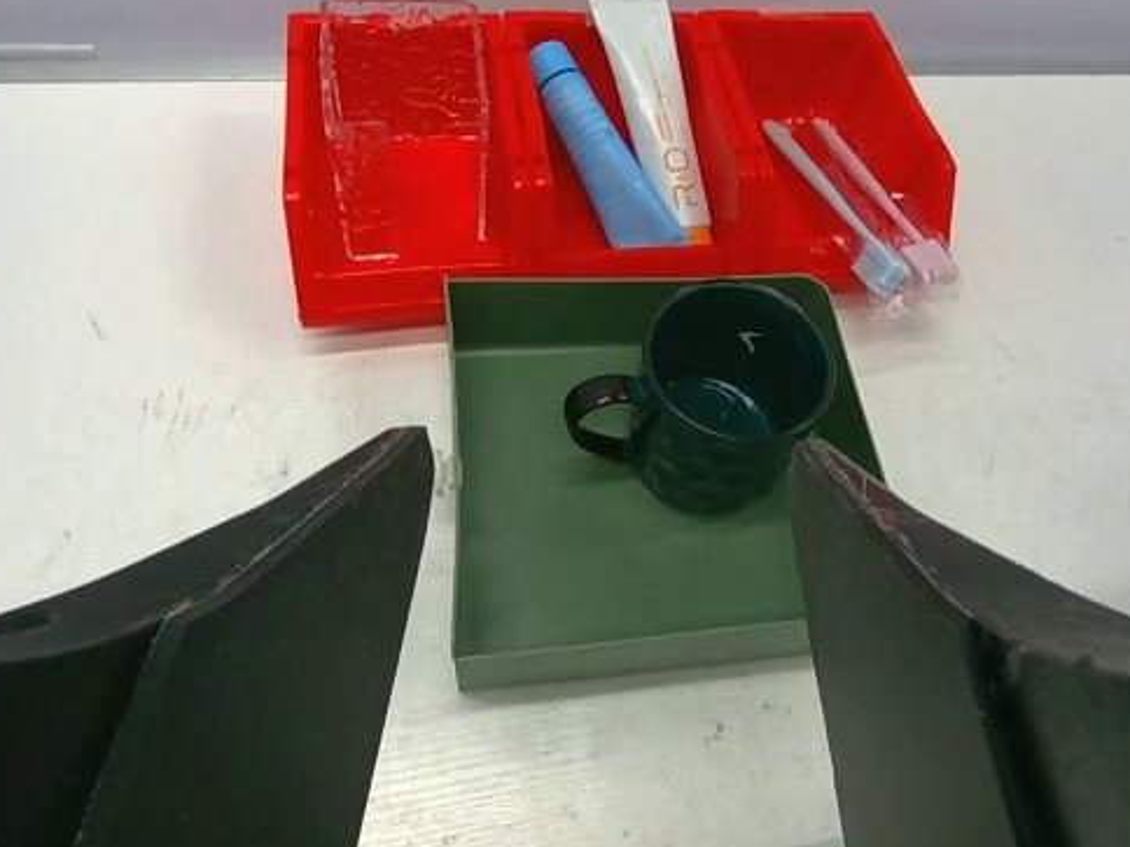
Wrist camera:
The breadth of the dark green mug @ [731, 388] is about 111 mm.
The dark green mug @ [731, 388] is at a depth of 489 mm.
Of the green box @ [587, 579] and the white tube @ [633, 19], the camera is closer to the green box.
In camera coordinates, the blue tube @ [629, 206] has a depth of 520 mm.
